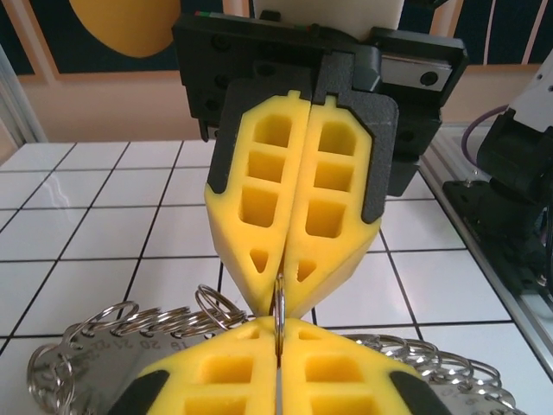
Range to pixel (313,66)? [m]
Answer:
Approximately 0.116 metres.
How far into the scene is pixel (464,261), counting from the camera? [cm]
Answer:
40.2 centimetres, roughly.
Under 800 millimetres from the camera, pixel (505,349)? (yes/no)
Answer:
Yes
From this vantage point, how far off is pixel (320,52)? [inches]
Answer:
4.5 inches.
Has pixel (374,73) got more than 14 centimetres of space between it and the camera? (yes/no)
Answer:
No
